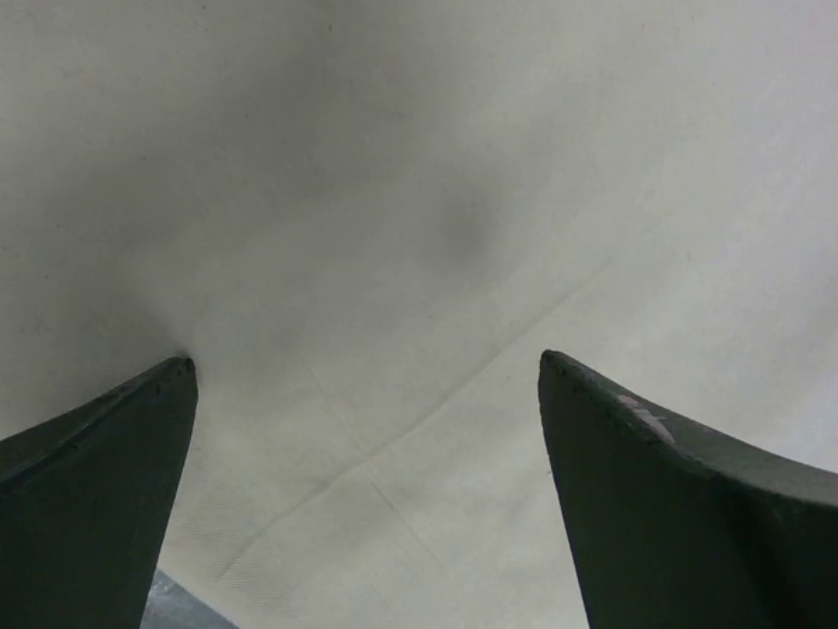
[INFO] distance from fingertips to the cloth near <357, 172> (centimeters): 5.0
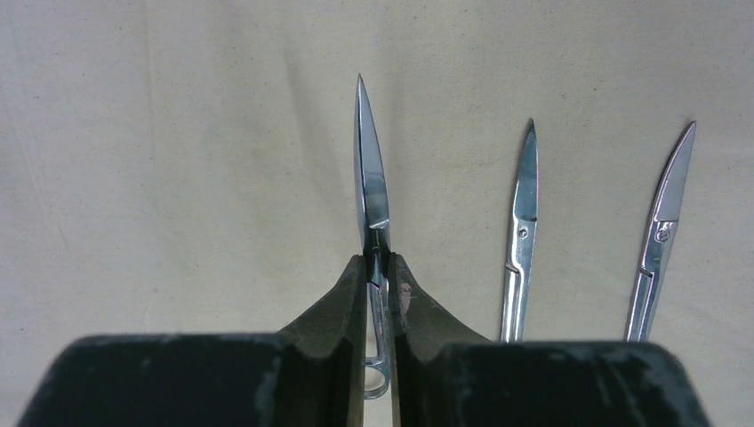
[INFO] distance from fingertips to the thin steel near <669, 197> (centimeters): 12.4
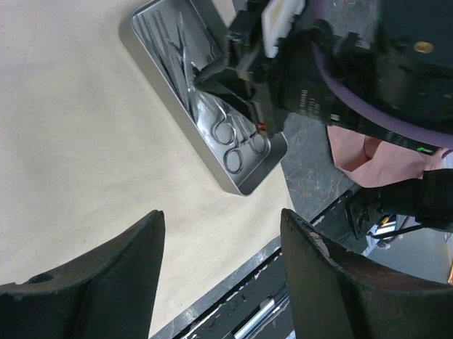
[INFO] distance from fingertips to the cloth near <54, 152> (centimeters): 16.4
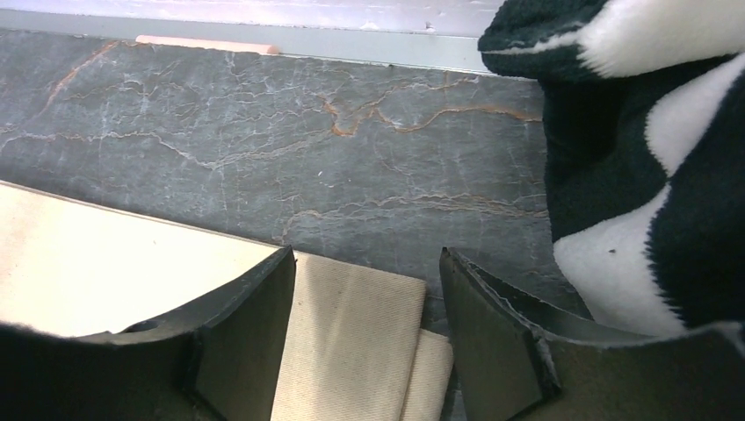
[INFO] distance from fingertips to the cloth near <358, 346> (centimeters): 4.0
